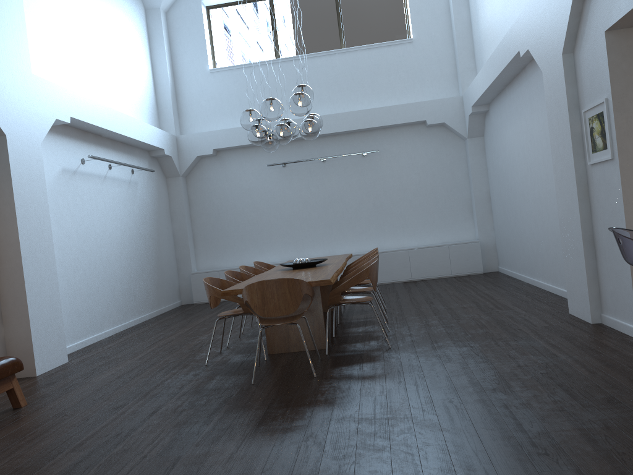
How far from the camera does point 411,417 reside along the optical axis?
329 centimetres

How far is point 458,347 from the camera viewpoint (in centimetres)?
487

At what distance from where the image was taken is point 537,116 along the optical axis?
6.99 m

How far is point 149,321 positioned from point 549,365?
6.76 m

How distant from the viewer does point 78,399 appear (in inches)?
182

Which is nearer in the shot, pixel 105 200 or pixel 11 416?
pixel 11 416

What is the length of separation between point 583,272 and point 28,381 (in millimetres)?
5573

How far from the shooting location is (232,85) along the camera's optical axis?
11.0m

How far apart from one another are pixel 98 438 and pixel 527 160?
21.1ft

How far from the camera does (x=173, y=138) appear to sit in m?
10.7

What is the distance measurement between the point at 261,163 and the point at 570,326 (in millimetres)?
7210

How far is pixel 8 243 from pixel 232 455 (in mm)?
4030

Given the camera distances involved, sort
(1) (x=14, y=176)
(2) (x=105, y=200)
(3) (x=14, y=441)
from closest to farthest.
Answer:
1. (3) (x=14, y=441)
2. (1) (x=14, y=176)
3. (2) (x=105, y=200)

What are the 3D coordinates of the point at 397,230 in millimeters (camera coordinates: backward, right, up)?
(-10774, 1585, 140)

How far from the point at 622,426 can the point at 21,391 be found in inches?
175

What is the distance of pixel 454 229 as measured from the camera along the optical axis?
1066cm

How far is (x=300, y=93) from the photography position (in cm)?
544

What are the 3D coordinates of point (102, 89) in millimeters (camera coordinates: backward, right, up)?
(-8657, -3373, 2328)

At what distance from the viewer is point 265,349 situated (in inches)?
227

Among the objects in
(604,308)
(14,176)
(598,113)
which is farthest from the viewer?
(14,176)

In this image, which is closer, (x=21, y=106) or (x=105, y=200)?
(x=21, y=106)

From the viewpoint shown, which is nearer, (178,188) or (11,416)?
(11,416)

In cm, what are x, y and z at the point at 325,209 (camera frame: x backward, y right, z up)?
(-1091, 18, 55)
